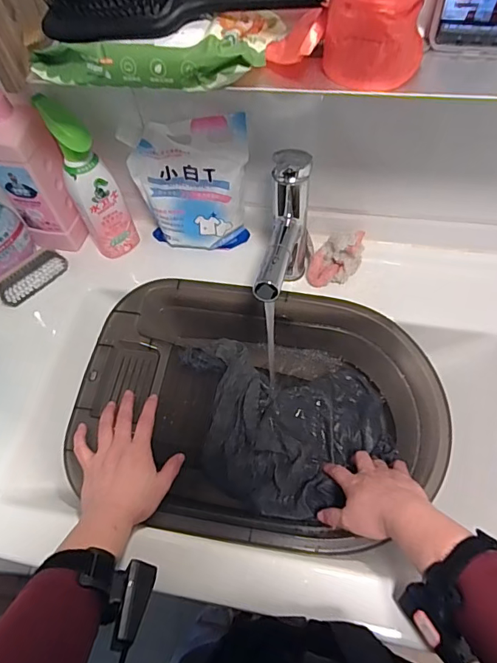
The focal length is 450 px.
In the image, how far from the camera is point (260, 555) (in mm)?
491

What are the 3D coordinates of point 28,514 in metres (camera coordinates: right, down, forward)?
(-0.329, 0.273, 0.677)

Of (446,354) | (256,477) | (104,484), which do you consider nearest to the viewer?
(104,484)

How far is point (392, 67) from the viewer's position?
36.8 centimetres

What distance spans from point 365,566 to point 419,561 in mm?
92

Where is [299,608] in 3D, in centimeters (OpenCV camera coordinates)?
(5.3, 28.3, 46.6)

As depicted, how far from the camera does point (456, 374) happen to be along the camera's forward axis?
0.638 meters

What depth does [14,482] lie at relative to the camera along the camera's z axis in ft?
1.843

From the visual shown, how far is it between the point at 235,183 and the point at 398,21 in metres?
0.302

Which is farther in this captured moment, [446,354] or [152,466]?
[446,354]

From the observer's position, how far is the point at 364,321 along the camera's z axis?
0.630 m

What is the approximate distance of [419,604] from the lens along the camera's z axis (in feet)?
1.378

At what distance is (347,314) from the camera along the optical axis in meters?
0.634

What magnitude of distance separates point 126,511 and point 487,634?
13.36 inches

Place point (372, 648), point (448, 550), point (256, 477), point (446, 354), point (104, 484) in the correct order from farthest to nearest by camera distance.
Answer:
point (446, 354) → point (256, 477) → point (104, 484) → point (448, 550) → point (372, 648)

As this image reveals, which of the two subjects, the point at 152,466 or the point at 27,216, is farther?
the point at 27,216

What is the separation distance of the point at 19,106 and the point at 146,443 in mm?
454

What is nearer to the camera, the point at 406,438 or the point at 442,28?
the point at 442,28

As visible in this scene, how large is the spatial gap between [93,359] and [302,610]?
0.396 metres

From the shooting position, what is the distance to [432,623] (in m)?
0.405

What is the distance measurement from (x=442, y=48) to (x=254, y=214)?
0.338 m

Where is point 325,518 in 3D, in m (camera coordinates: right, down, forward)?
(0.094, 0.225, 0.548)

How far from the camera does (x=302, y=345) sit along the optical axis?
2.305ft
